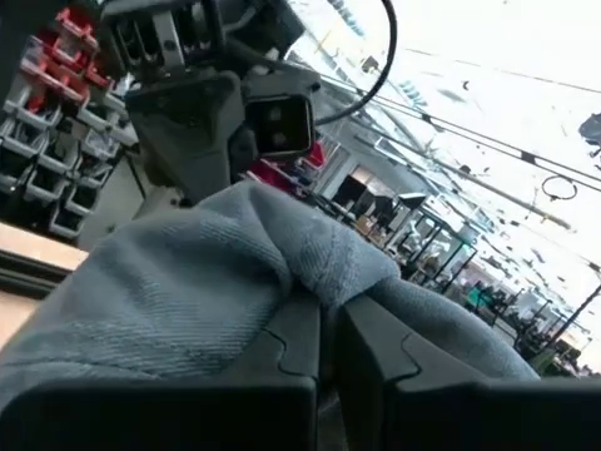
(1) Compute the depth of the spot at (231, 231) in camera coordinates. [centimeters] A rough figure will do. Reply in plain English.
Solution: The camera sees the spot at (231, 231) at a depth of 9 cm.
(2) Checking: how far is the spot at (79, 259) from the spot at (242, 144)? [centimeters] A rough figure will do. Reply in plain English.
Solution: As the crow flies, the spot at (79, 259) to the spot at (242, 144) is 60 cm.
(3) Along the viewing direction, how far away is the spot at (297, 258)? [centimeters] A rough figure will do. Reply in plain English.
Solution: The spot at (297, 258) sits 9 cm from the camera.
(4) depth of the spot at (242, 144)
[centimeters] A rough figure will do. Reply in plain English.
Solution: The estimated depth of the spot at (242, 144) from the camera is 26 cm.
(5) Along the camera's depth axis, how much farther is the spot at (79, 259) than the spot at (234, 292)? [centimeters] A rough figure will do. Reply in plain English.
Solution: The spot at (79, 259) is farther from the camera than the spot at (234, 292) by 62 cm.
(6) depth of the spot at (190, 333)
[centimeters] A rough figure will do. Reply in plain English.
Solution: The camera depth at the spot at (190, 333) is 8 cm.
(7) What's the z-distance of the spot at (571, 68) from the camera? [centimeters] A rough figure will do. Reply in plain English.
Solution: The spot at (571, 68) lies at roughly 343 cm from the camera.
